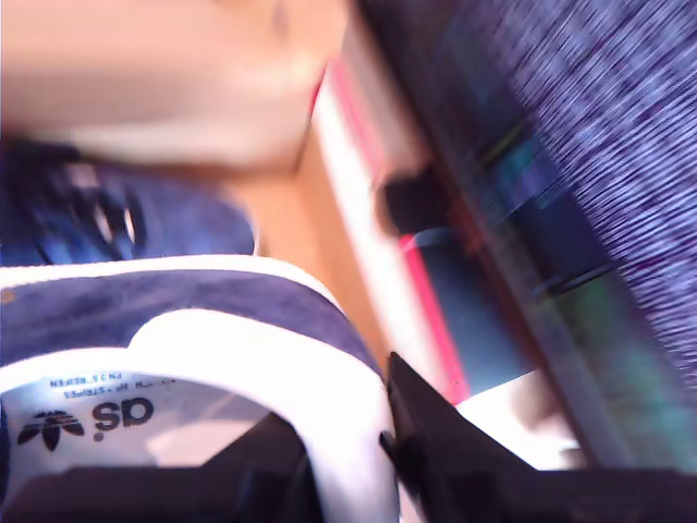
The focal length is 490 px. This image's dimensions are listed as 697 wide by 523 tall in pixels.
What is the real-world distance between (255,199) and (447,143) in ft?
0.482

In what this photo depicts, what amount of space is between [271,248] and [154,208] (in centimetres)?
8.8

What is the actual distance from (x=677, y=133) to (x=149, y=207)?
0.826 ft

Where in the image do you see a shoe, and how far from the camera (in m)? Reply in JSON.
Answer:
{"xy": [99, 218], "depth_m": 0.253}

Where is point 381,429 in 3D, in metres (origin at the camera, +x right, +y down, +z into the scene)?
(0.005, 0.029, 0.084)

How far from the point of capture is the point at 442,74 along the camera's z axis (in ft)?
0.918

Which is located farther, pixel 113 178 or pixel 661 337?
pixel 113 178

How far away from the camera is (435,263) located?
258mm

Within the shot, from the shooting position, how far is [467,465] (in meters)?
0.077

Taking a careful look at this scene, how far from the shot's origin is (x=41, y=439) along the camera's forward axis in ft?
0.356

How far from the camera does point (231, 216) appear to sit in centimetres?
30.5

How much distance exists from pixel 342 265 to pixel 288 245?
5.5 cm

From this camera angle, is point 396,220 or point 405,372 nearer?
point 405,372

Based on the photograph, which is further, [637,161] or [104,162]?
[104,162]

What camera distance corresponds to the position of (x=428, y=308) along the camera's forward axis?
24.3 centimetres

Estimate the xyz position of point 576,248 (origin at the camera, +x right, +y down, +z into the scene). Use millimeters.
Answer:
(101, -6, 227)

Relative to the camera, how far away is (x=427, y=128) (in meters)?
0.295

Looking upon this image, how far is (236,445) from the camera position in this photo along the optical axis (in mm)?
85
